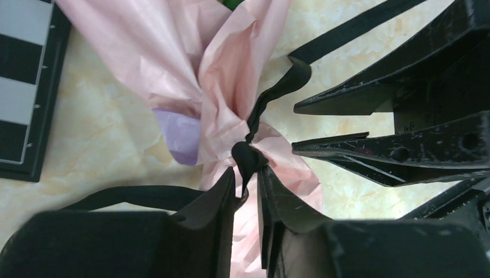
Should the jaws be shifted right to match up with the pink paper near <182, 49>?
no

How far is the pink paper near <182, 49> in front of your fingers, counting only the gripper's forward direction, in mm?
87

